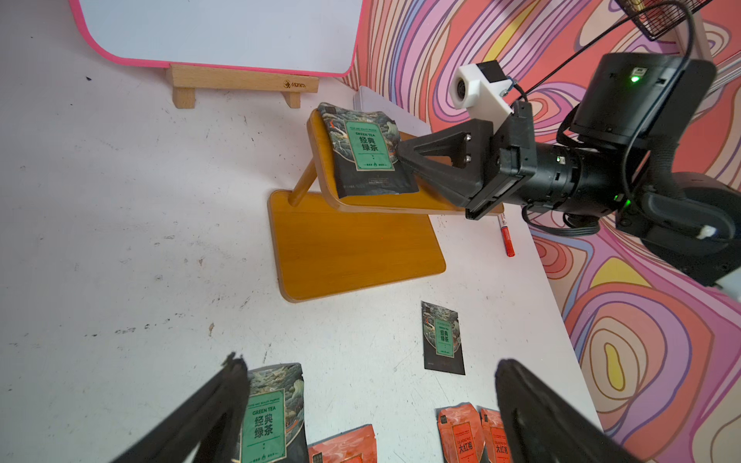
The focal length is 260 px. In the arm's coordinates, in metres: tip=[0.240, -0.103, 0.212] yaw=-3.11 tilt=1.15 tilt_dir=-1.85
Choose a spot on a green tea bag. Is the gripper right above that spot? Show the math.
Green tea bag: at (366, 150)
Where the gripper would land: (246, 396)
Gap right in the picture ~ 0.023 m
Gap up in the picture ~ 0.169 m
Picture right, in the arm's axes = (cos(yaw), sin(yaw)) = (cos(-3.11), sin(-3.11)) = (-1.000, -0.032)
Picture up, in the arm's axes = (-sin(yaw), cos(yaw)) = (0.032, -1.000)
Move = gap right * picture right + gap up * picture up = 0.023 * (-1.000, -0.032) + 0.169 * (0.032, -1.000) = (-0.018, -0.170) m
Target = tip + move = (0.240, -0.103) + (-0.018, -0.170) = (0.222, -0.273) m
Distance to move = sqrt((-0.018)**2 + (-0.170)**2) = 0.171 m
Lined up (within 0.02 m)? 0.171 >= 0.02, so no
